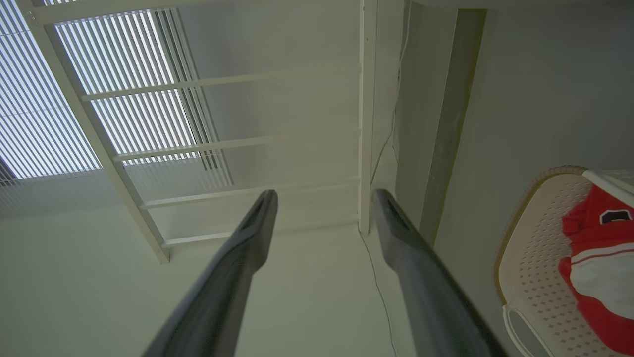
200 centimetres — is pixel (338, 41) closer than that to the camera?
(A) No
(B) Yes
B
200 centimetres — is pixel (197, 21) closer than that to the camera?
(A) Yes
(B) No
A
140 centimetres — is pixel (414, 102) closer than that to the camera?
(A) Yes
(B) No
A
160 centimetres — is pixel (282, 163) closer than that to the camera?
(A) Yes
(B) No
A
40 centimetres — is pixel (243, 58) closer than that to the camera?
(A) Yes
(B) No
B
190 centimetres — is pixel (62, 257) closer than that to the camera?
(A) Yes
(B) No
A
